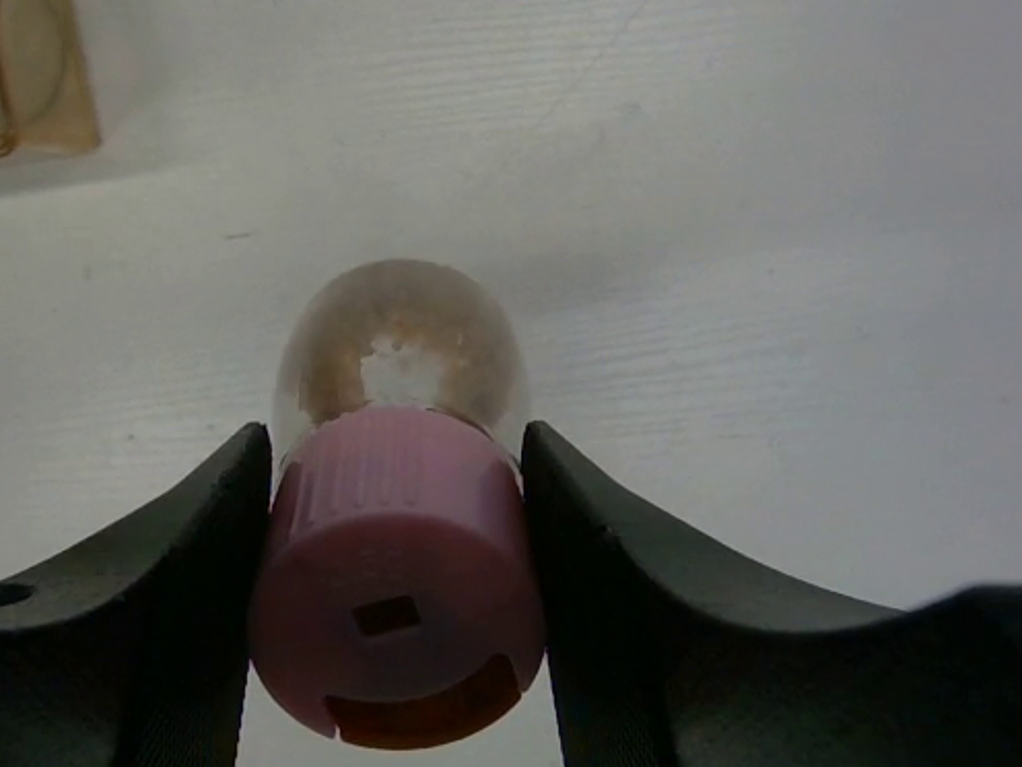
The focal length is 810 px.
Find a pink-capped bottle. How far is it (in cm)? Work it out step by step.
Position in the image: (398, 605)
Endpoints: (273, 513), (520, 497)
Span in pixels = √((520 − 273)² + (513 − 497)²) = 248 px
Physical span ≈ 3.8 cm
Depth = focal length × physical span / span in pixels = 810 × 3.8 / 248 = 12.4 cm
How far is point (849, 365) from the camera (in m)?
0.29
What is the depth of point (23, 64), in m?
0.26
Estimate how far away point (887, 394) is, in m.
0.29
